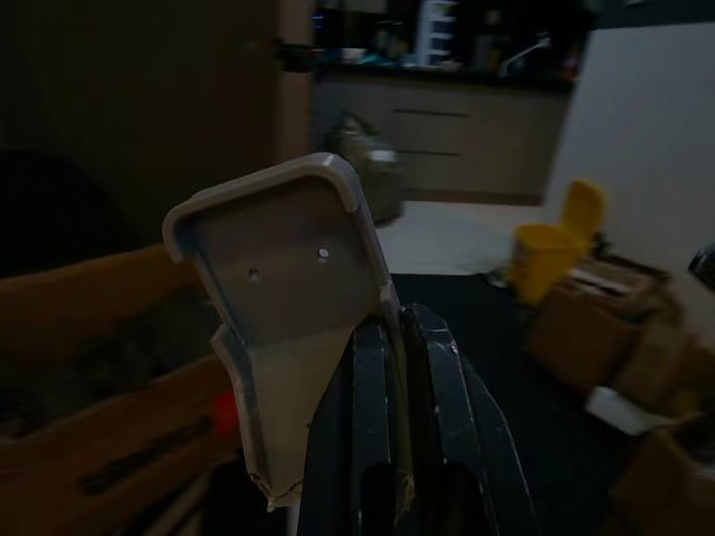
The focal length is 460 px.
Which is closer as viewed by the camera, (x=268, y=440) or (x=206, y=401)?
(x=268, y=440)

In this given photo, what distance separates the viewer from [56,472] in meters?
0.448

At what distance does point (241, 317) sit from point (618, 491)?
40.21 inches

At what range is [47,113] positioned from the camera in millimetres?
825

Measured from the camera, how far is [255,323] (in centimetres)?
12.6

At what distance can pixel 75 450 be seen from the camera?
45.3 centimetres

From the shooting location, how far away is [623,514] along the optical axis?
0.887m

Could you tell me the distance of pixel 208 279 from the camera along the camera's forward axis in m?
0.121

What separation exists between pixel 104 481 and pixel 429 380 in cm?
55.1

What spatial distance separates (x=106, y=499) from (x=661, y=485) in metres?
0.874

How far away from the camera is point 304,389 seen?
0.410ft

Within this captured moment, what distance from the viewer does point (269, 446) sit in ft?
0.404

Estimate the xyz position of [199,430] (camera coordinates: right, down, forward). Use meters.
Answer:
(-0.205, 0.208, 0.569)

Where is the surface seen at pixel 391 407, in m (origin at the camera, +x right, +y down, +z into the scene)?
(0.005, 0.023, 0.075)

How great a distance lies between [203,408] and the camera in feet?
1.832

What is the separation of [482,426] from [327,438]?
0.024 m

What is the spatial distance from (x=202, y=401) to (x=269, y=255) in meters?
0.498

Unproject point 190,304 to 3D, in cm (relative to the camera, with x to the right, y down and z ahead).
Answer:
(-23.1, 5.3, 61.1)

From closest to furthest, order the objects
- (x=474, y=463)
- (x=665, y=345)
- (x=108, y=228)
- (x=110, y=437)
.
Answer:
1. (x=474, y=463)
2. (x=110, y=437)
3. (x=108, y=228)
4. (x=665, y=345)

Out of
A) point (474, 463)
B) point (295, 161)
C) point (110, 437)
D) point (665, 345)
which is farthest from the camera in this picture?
point (665, 345)

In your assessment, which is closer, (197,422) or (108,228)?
(197,422)

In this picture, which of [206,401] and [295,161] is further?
[206,401]
